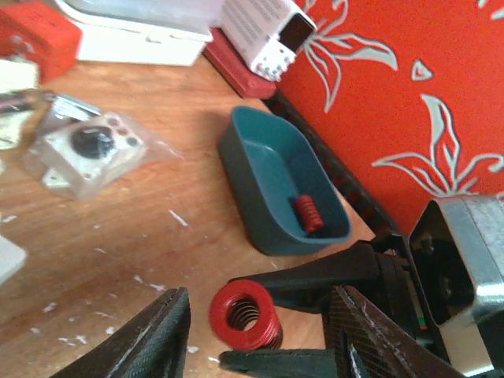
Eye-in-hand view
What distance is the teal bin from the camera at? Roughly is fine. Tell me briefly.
Estimated at 21 inches.
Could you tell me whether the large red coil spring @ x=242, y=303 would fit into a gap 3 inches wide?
Yes
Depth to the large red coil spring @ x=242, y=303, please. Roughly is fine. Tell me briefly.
It's about 6 inches away.
